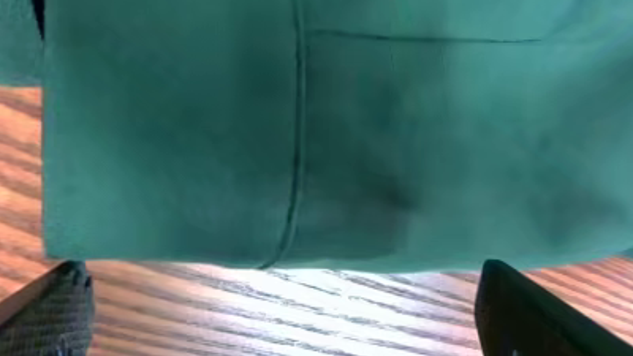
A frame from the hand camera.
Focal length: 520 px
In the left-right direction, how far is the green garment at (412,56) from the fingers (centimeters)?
right 3.4
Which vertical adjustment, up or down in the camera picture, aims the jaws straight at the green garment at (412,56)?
up
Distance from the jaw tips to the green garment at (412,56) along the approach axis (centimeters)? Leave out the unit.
5.8
